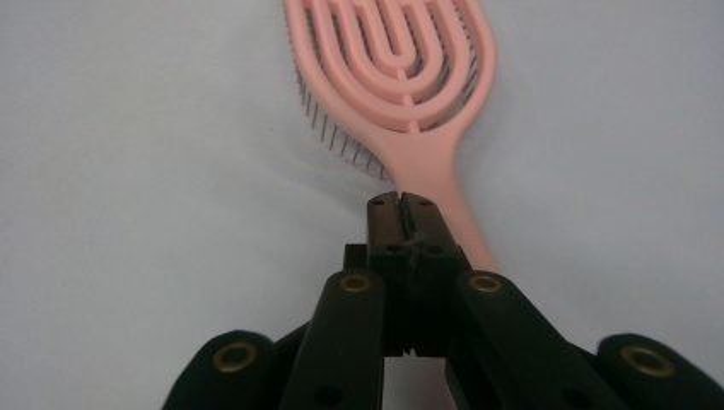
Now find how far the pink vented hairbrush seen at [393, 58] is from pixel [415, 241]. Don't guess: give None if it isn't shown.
~6.7cm
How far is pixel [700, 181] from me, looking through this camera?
~14.5cm
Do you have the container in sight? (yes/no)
No
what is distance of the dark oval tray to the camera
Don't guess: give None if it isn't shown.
None
